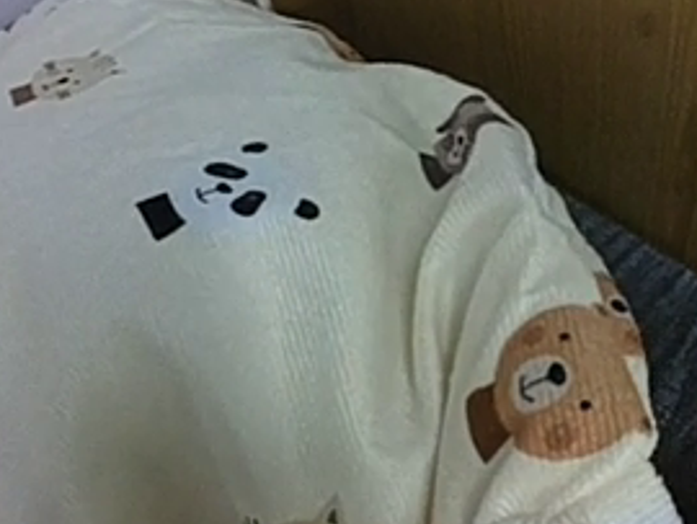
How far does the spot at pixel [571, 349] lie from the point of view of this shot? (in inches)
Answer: About 5.1 in
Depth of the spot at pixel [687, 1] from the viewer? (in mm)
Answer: About 233 mm
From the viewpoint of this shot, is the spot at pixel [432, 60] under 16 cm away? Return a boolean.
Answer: False
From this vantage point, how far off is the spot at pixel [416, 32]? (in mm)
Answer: About 361 mm
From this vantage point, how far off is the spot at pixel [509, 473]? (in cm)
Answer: About 11.8 cm
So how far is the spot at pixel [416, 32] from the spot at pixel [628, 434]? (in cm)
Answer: About 27.3 cm
